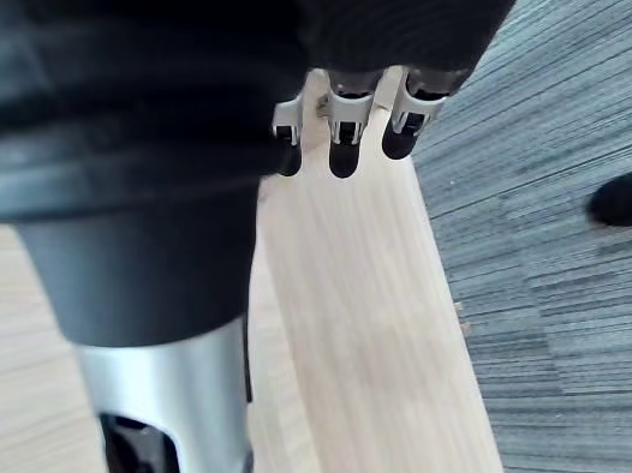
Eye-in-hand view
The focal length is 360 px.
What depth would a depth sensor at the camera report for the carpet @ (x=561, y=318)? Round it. About 0.55 m
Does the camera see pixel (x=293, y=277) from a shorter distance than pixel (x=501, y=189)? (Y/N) N
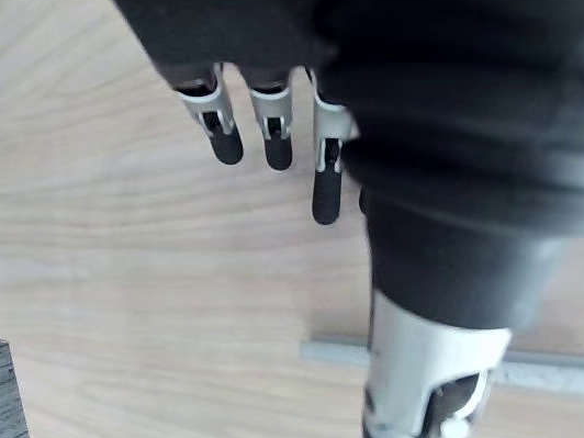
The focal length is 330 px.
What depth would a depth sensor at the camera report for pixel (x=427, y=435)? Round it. About 0.06 m
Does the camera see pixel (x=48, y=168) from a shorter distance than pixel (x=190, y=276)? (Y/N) N
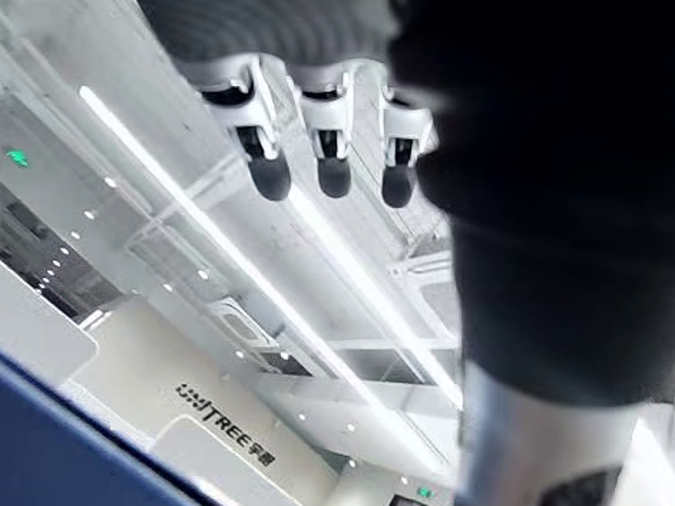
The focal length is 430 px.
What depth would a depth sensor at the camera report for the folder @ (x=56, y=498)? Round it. About 0.06 m
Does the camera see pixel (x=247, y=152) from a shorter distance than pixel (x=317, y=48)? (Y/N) N
